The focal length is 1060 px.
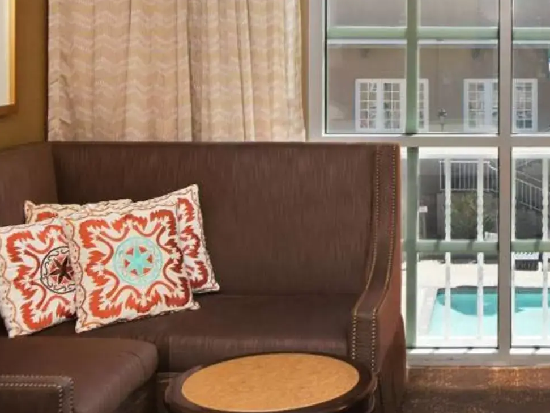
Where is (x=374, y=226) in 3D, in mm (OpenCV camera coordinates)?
(379, 75, 4048)

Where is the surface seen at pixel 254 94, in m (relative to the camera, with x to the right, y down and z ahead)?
(-0.08, -0.47, 4.49)

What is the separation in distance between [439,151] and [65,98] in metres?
1.58

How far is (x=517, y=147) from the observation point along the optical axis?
4503 millimetres

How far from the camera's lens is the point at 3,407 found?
302cm

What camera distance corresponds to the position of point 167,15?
4.54 m

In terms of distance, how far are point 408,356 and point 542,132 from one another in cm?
113

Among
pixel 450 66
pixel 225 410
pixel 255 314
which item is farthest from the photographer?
pixel 450 66

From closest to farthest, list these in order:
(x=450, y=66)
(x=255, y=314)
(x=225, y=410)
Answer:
1. (x=225, y=410)
2. (x=255, y=314)
3. (x=450, y=66)

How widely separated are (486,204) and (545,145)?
14.6 inches

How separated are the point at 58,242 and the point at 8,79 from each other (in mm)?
934

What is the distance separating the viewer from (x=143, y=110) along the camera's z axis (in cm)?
457

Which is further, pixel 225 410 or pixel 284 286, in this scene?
pixel 284 286

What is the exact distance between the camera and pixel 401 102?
4.58 meters

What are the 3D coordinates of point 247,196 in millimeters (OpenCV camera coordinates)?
(-97, -42, 4184)

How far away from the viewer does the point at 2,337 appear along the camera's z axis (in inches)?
144

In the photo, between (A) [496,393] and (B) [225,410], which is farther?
(A) [496,393]

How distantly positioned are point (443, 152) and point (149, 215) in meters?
1.36

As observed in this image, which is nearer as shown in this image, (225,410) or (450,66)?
(225,410)

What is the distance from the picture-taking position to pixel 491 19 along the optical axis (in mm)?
4473

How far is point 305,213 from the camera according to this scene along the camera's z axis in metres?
4.13

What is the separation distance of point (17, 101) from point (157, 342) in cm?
138

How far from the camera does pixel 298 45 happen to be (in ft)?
14.7
